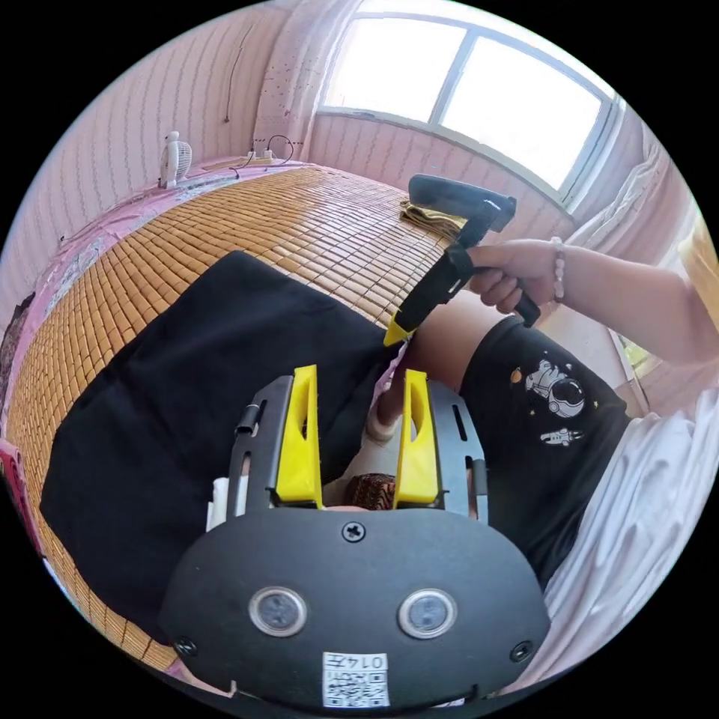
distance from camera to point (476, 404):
9.5 in.
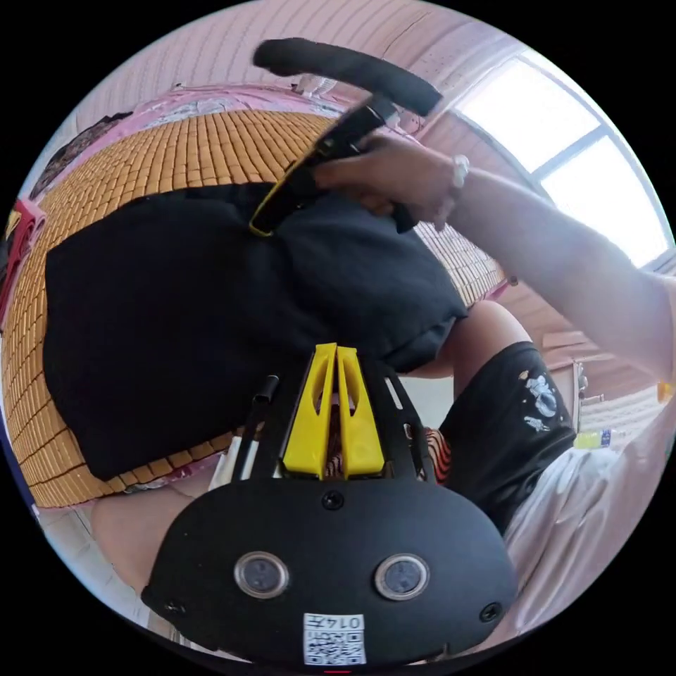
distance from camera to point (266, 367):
7.0 in.
